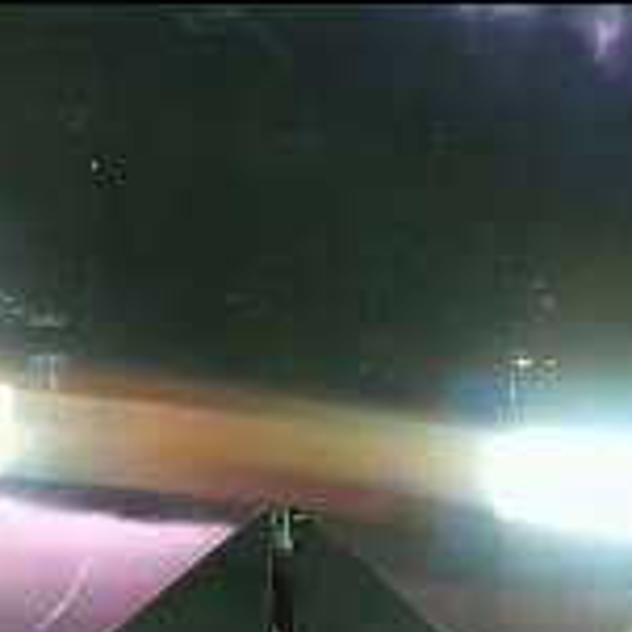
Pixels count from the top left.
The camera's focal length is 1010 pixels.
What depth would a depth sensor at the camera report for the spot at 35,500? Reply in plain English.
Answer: The distance from the camera to the spot at 35,500 comes out to 0.427 meters.
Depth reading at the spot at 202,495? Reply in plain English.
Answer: The spot at 202,495 is at a depth of 0.453 meters.
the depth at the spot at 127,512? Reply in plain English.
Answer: The distance between the lens and the spot at 127,512 is 0.442 meters.
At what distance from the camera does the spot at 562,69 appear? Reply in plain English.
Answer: From the lens, the spot at 562,69 is about 0.486 meters away.
